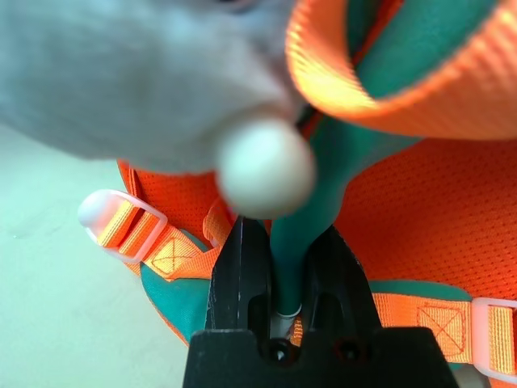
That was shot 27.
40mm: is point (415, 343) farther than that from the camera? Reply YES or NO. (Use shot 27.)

YES

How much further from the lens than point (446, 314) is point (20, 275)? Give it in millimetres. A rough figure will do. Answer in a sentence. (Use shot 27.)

The distance from the camera to point (20, 275) exceeds that to point (446, 314) by 78mm.

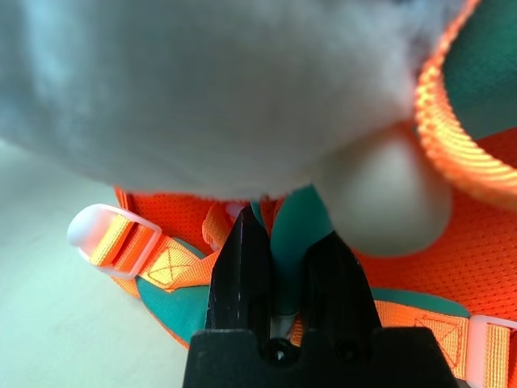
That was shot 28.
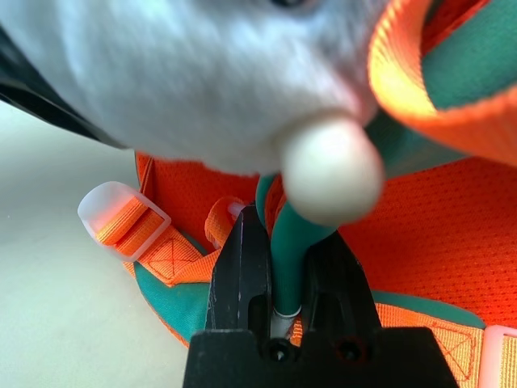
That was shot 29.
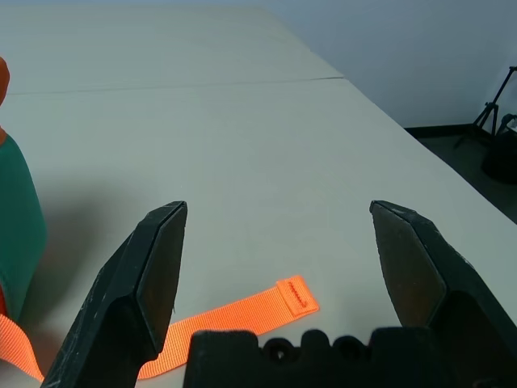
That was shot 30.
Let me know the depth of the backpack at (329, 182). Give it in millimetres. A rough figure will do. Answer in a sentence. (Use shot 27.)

By my estimate, the backpack at (329, 182) is 75mm from the camera.

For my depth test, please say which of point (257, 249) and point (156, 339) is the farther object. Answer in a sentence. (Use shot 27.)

Checking point (257, 249) against point (156, 339), the farther from the camera turns out to be point (156, 339).

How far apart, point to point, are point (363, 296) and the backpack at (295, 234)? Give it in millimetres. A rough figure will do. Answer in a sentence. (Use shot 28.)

Point (363, 296) and the backpack at (295, 234) are 23mm apart.

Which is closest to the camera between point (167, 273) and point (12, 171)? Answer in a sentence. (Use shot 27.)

Between point (167, 273) and point (12, 171), the one that comes first in depth is point (167, 273).

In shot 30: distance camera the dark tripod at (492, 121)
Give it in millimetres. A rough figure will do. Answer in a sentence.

In camera coordinates, the dark tripod at (492, 121) has a depth of 1940mm.

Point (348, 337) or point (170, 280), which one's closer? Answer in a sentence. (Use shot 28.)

Out of point (170, 280) and point (348, 337), closest to the camera is point (348, 337).

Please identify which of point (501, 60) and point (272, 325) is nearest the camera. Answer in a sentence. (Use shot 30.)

Of the two, point (501, 60) and point (272, 325), the one nearest the camera is point (272, 325).

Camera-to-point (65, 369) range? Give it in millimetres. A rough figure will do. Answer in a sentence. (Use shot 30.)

Measured from the camera, point (65, 369) is 63mm away.

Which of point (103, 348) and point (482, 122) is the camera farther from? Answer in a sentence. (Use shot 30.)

Measured from the camera, the farther of point (103, 348) and point (482, 122) is point (482, 122).

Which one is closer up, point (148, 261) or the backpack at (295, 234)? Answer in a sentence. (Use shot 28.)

For point (148, 261) versus the backpack at (295, 234), closer to the camera is the backpack at (295, 234).

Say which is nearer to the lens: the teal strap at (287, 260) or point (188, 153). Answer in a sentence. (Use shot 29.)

The teal strap at (287, 260) and point (188, 153) differ in depth, and the closer of them is point (188, 153).

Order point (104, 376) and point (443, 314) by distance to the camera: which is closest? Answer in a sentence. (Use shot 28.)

Of the two, point (104, 376) and point (443, 314), the one nearest the camera is point (443, 314).

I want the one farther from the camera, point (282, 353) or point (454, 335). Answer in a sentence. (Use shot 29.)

For point (282, 353) versus point (454, 335), the deeper object is point (454, 335).

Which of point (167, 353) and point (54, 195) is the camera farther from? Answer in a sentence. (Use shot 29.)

Comparing point (167, 353) with point (54, 195), the object at greater depth is point (54, 195).

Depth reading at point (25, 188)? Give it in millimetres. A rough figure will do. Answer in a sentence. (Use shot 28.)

Point (25, 188) appears at a camera distance of 233mm.

